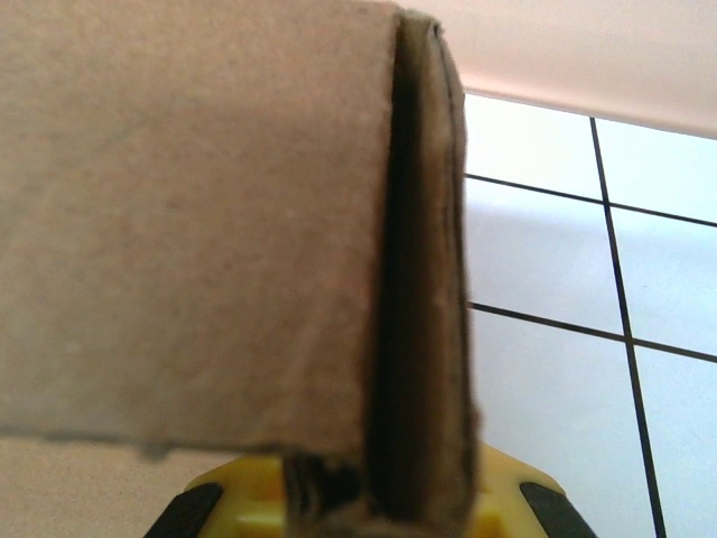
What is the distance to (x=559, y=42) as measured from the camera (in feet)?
1.10

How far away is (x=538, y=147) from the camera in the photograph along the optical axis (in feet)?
1.01

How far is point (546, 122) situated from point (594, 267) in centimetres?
13.7

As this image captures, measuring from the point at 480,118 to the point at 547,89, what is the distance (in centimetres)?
7.9

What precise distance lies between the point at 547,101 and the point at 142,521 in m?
0.38

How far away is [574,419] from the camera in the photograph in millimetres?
191

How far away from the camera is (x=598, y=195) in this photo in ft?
0.92

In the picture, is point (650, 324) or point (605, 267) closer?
point (650, 324)

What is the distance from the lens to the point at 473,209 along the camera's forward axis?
10.53 inches

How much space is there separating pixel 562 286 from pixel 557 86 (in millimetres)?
204

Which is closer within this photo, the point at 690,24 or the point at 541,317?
the point at 541,317

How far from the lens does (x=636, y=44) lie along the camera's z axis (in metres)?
0.32

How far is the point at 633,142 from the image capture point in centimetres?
31.9

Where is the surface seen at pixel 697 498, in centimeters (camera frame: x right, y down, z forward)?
(13.5, 8.9, 17.5)

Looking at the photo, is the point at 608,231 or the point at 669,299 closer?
the point at 669,299

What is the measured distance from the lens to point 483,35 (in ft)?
1.12

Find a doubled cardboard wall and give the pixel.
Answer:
(420, 280)

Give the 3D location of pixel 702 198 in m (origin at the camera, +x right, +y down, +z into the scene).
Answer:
(0.225, -0.049, 0.285)
